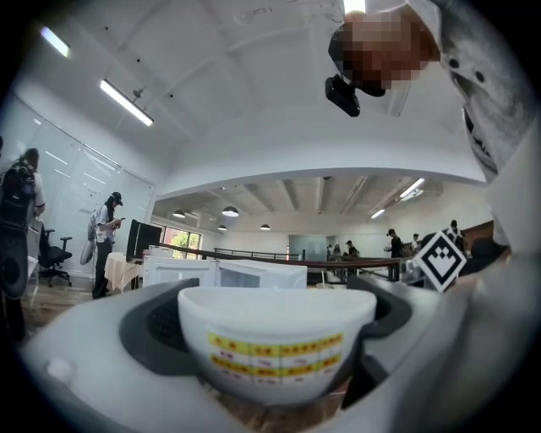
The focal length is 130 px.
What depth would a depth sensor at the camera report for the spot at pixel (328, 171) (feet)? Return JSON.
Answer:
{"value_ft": 5.2}
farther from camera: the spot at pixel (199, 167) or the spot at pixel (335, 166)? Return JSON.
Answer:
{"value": "spot at pixel (199, 167)"}
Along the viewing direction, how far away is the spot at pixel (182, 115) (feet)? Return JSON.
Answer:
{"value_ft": 6.7}
